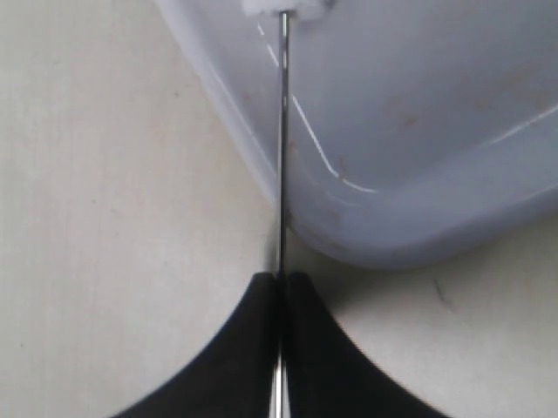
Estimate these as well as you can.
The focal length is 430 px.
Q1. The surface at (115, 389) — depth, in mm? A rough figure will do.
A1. Approx. 149mm

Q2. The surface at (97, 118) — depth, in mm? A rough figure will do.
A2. Approx. 133mm

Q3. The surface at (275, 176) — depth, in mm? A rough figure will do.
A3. Approx. 115mm

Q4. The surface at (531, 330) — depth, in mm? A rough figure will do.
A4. Approx. 106mm

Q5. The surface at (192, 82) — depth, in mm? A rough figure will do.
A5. Approx. 122mm

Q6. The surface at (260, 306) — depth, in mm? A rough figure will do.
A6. Approx. 95mm

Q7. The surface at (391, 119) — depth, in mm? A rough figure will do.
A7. Approx. 105mm

